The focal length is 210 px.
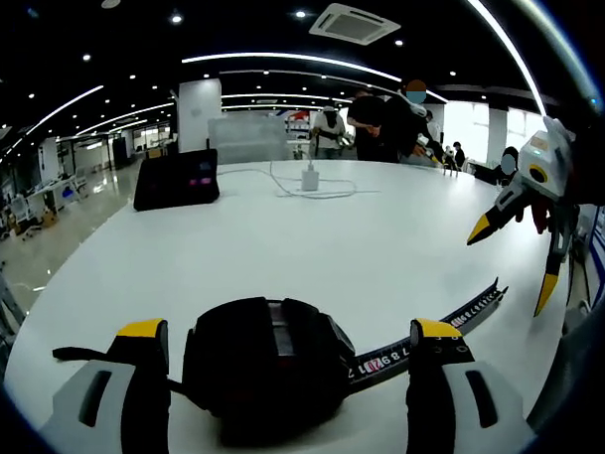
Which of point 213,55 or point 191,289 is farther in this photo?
point 213,55

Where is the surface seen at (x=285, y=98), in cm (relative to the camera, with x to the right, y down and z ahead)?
(-43.8, -349.8, 498.1)

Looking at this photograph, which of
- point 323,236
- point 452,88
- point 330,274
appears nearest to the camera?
point 330,274

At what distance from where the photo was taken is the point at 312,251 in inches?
11.47

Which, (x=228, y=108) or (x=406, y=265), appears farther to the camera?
(x=228, y=108)

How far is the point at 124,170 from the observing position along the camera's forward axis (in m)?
3.79

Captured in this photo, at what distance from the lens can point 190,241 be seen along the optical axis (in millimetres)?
301

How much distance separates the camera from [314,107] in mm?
5038

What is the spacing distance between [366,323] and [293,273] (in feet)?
0.34

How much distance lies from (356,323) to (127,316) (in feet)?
0.78

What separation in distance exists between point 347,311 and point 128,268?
29.5 cm

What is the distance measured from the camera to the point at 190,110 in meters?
3.84

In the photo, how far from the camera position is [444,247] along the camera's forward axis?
301 mm

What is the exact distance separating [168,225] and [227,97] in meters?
5.83

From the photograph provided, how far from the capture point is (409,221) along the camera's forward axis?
0.40 meters

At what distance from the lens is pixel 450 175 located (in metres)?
1.12

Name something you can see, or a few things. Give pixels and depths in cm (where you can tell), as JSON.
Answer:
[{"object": "blade", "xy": [471, 309]}, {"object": "tablet", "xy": [177, 180], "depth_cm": 44.8}]

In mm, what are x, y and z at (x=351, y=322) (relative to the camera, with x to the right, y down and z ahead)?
(46, 89, 180)
